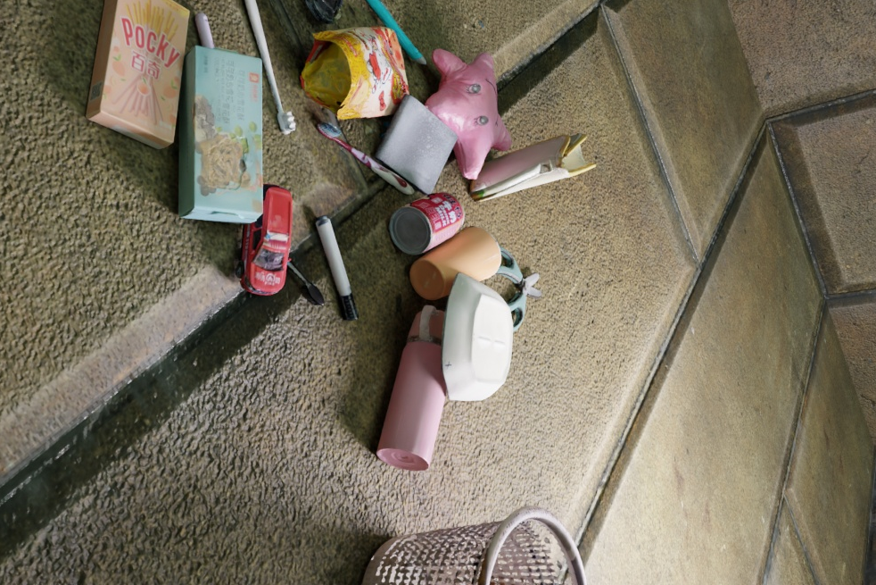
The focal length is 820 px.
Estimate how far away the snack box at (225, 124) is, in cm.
83.8
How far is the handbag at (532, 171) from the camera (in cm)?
120.4
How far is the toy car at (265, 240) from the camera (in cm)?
87.2
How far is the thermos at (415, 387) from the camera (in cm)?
100.9
